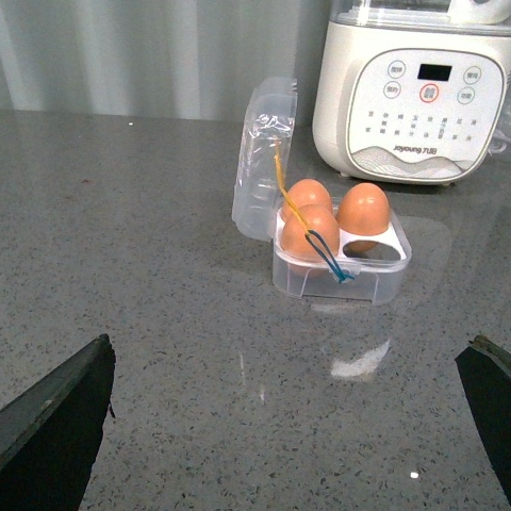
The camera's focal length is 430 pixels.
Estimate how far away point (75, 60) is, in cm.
68.9
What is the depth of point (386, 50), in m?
0.413
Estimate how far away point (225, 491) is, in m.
0.194
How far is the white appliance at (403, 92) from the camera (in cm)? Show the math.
Real size ≈ 19.4 cm
Edge pixels: (317, 92), (505, 92)
Apparent size = 505 - 317 = 188 px
Distance = focal length · real size / apparent size = 430 · 19.4 / 188 = 44.4 cm
